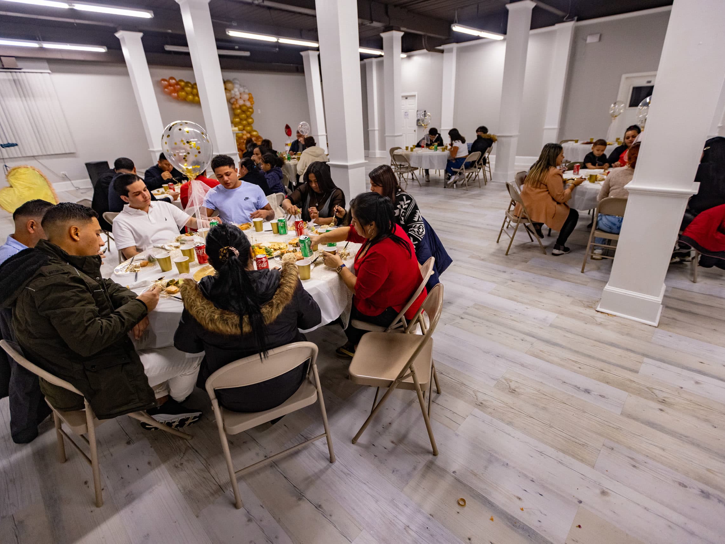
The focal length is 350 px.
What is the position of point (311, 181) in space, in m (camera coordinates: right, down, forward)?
(-0.45, -0.82, 3.19)

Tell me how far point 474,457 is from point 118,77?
40.6 ft

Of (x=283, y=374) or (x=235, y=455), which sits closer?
(x=283, y=374)

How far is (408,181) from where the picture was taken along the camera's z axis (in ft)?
29.2

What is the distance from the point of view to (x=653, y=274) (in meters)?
2.59

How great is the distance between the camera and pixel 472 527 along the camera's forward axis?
1449 millimetres

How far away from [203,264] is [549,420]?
2.15m

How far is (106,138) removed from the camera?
990 cm

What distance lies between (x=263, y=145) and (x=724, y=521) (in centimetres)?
653

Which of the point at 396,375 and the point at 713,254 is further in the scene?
the point at 713,254

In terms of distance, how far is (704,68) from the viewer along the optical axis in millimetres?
2060

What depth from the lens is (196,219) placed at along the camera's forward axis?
9.46 feet

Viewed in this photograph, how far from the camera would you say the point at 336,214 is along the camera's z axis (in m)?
2.87

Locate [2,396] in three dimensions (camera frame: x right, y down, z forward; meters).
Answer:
(-1.84, 0.64, 1.88)

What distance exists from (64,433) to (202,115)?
1179 centimetres

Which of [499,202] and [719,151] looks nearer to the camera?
[719,151]

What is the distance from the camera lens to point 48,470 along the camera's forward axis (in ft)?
6.02

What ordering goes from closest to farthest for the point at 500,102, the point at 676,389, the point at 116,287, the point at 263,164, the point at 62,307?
the point at 62,307
the point at 116,287
the point at 676,389
the point at 263,164
the point at 500,102

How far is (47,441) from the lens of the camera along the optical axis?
2.00m

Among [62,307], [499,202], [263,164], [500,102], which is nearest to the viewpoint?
[62,307]

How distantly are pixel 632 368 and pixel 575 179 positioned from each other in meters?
2.56

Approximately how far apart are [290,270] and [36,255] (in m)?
0.96

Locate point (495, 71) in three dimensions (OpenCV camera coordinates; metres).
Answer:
(3.80, -5.69, 9.85)
